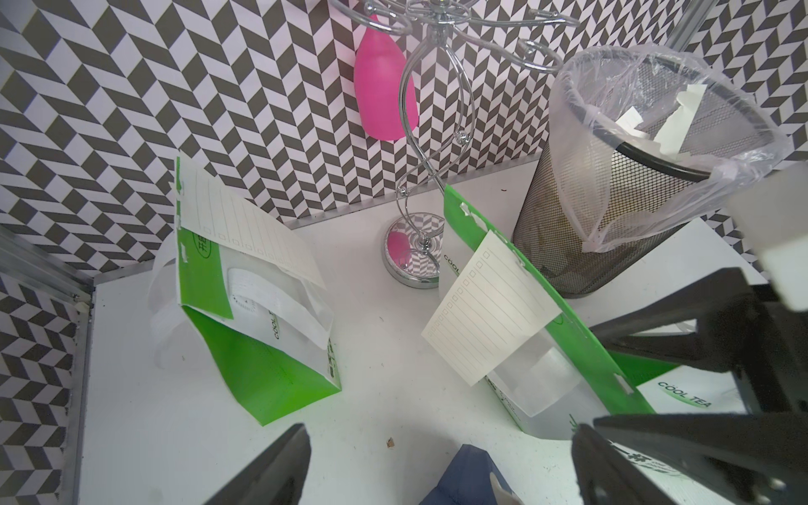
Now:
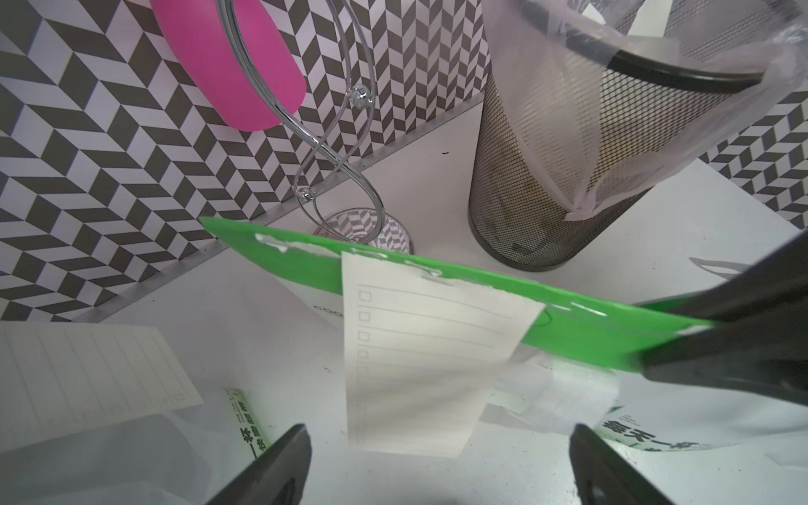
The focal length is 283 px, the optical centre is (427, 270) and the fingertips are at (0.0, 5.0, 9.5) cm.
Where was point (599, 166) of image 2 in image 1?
[609, 214]
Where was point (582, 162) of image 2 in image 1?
[598, 209]
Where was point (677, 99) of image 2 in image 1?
[662, 179]
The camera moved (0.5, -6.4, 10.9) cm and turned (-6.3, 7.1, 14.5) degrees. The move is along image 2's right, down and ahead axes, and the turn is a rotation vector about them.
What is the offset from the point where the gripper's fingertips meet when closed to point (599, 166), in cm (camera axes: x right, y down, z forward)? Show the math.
In image 1: (609, 214)
Lens distortion: small
Corrected for the turn = (609, 214) rotated by (6.3, -7.1, -14.5) degrees = (546, 147)
Parallax in x = 546 − 599 = -53 px
Pixels from centre = 546 − 427 = 119 px
Depth = (focal length × move right − pixels from centre × move ahead) / parallax = (283 × 0.5 − 119 × 10.9) / (-53) = (141.5 − 1297.1) / (-53) = -1155.6 / (-53) = 21.8 cm
Right of the camera ≈ 13.1 cm
Down from the camera ≈ -7.7 cm
From the fingertips = (right, down, depth) − fingertips = (13.1, -7.7, 21.8) − (0.0, 5.0, 9.5) = (13.1, -12.7, 12.3) cm
Between the fingers? no
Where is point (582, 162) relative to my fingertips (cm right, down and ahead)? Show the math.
In image 1: (598, 209)
Lens distortion: small
Corrected for the turn = (598, 209) rotated by (6.3, -7.1, -14.5) degrees = (535, 144)
Parallax in x = 535 − 582 = -47 px
Pixels from centre = 535 − 427 = 108 px
Depth = (focal length × move right − pixels from centre × move ahead) / parallax = (283 × 0.5 − 108 × 10.9) / (-47) = (141.5 − 1177.2) / (-47) = -1035.7 / (-47) = 22.0 cm
Right of the camera ≈ 11.9 cm
Down from the camera ≈ -8.0 cm
From the fingertips = (right, down, depth) − fingertips = (11.9, -8.0, 22.0) − (0.0, 5.0, 9.5) = (11.9, -13.0, 12.5) cm
Between the fingers? no
